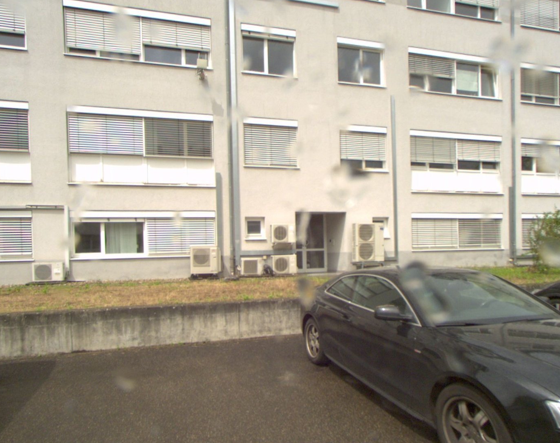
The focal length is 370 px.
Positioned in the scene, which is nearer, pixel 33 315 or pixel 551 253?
pixel 33 315

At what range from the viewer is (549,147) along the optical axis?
16378 mm

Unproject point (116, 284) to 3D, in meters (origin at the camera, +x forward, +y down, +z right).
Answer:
(10.71, 1.87, -4.91)

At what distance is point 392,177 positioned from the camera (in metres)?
13.9

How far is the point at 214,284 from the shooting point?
954cm

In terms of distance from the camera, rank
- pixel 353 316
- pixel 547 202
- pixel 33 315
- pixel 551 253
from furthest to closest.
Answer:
pixel 547 202
pixel 551 253
pixel 33 315
pixel 353 316

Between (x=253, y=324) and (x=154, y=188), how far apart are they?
6727 millimetres

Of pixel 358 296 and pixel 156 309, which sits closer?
pixel 358 296

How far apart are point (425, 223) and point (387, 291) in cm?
1136

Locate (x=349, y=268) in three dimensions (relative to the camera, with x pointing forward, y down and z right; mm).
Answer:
(13092, 1687, 2420)

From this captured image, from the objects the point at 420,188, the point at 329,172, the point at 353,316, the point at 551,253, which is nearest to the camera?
the point at 353,316

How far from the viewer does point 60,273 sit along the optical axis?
9.96m

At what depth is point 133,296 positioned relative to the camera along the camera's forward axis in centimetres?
839

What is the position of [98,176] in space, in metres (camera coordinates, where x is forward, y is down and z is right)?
(10.99, -1.31, -5.43)

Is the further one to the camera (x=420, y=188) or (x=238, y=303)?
(x=420, y=188)

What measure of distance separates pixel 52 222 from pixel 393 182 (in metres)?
11.2

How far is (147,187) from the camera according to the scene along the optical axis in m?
11.4

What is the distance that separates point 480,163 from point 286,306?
12057 millimetres

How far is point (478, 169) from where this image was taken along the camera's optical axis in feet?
56.1

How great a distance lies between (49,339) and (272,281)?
6.94 m

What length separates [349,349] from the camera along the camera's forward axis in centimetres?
383

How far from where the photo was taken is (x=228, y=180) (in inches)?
470

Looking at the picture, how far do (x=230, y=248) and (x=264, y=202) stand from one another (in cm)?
190
